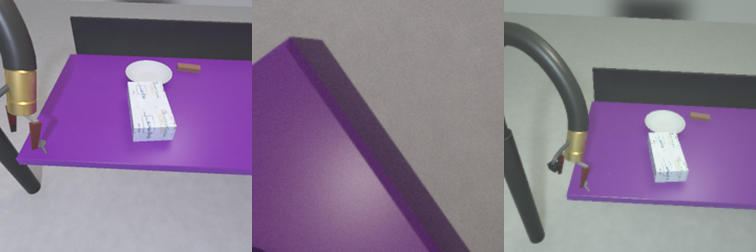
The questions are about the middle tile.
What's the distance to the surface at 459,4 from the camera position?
82.4 cm.
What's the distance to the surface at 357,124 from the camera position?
10.4 cm.
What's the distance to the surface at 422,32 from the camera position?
85.1 cm.
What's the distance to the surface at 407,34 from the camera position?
85.8 cm.
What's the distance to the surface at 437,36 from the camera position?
84.7 cm.
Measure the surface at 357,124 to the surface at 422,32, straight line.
78.5 cm.
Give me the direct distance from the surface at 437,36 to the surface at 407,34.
7.0 cm.
